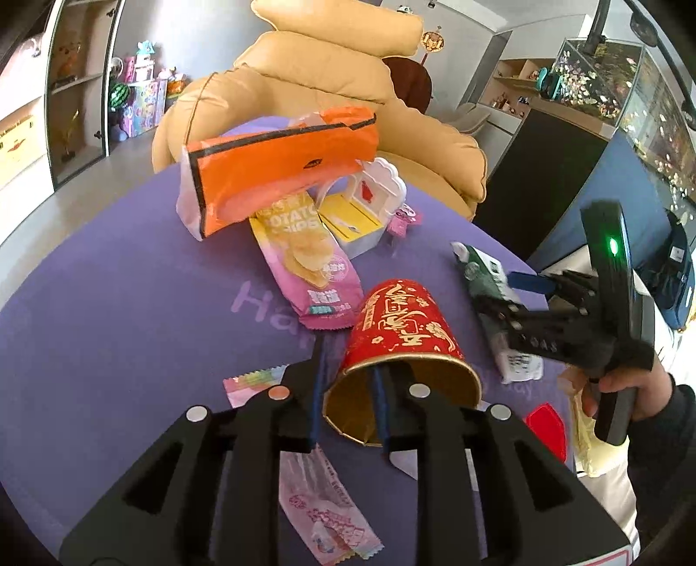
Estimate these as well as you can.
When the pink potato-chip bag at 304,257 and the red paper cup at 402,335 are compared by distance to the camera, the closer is the red paper cup.
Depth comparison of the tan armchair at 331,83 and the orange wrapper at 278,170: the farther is the tan armchair.
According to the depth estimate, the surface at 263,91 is 47.7 centimeters from the camera.
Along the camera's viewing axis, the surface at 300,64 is 63.7 centimeters out.
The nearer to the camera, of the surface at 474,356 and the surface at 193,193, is the surface at 193,193.
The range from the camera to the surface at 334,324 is 17.2 centimeters.
